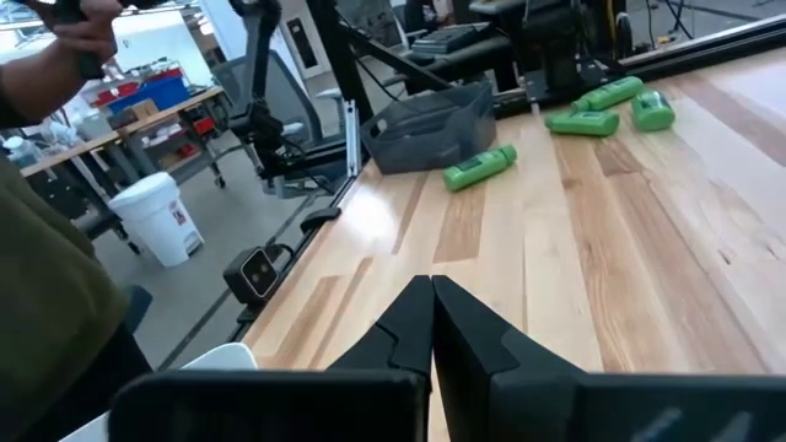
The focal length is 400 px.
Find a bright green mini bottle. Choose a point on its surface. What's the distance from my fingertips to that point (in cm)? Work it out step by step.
Where the fingertips would meet: pixel (432, 292), depth ≈ 10.9 cm
Bright green mini bottle: pixel (495, 160), depth ≈ 51.7 cm
Ahead = object depth − fingertip depth = 51.7 − 10.9 = 40.8 cm
Right of the fingertips ≈ 12.2 cm
Down from the fingertips ≈ -10.2 cm
Total distance = √(ahead² + right² + down²) = √(40.8² + 12.2² + (-10.2)²) = 43.8 cm
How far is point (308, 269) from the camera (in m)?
0.477
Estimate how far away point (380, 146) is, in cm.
64.1
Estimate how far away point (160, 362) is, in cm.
188.1
